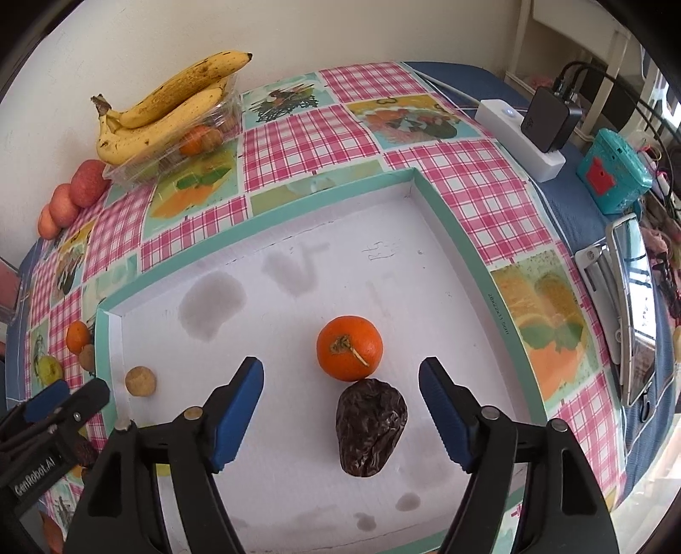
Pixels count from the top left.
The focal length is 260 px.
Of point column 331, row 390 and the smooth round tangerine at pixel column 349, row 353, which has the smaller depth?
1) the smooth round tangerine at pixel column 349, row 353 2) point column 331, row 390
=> 1
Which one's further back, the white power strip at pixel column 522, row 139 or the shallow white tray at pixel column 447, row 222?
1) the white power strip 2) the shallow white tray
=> 1
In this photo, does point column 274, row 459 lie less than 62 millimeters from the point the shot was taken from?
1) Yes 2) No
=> 2
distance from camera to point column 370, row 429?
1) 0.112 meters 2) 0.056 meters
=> 1
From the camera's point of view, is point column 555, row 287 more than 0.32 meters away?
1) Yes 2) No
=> 2
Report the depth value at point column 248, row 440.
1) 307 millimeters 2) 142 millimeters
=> 2
